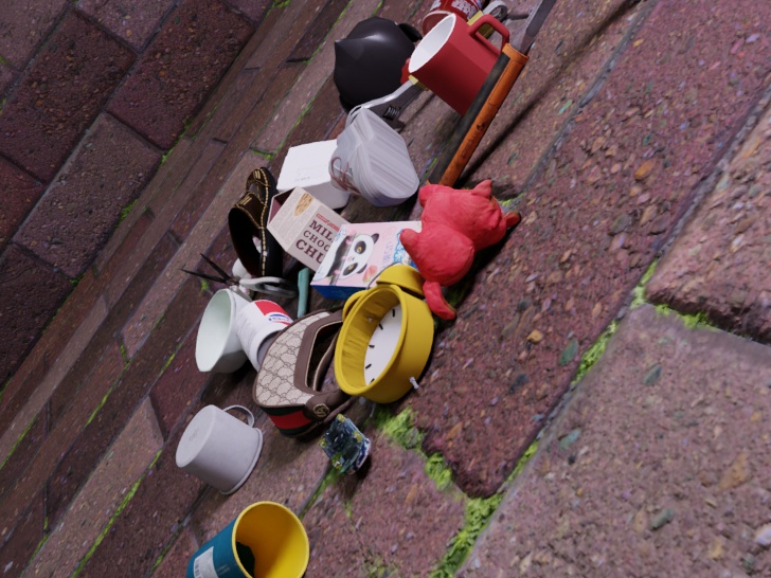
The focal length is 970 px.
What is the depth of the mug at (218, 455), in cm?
113.6
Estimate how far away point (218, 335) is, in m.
1.294
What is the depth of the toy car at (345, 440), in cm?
91.3
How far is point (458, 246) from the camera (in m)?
0.878
